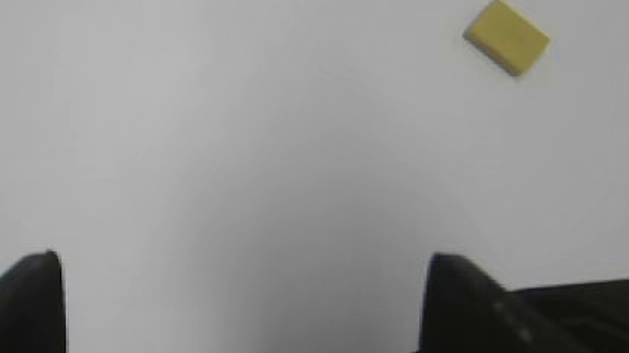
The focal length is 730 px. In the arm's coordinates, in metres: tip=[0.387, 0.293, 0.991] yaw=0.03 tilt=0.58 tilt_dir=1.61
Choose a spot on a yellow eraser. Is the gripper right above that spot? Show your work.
Yellow eraser: pixel (499, 32)
Where the gripper would land: (236, 291)
Gap right in the image ≈ 0.120 m
Gap up in the image ≈ 0.117 m
Image right, in the arm's axes = (cos(yaw), sin(yaw)) = (cos(0.03), sin(0.03)) = (1.000, 0.030)
Image up, in the arm's axes = (-sin(yaw), cos(yaw)) = (-0.030, 1.000)
Move = gap right · image right + gap up · image up = 0.120 · (1.000, 0.030) + 0.117 · (-0.030, 1.000) = (0.116, 0.121) m
New position = tip + move = (0.387, 0.293) + (0.116, 0.121) = (0.503, 0.414) m
Distance to move = √(0.116² + 0.121²) = 0.168 m
Lined up (within 0.02 m)? 0.168 ≥ 0.02, so no
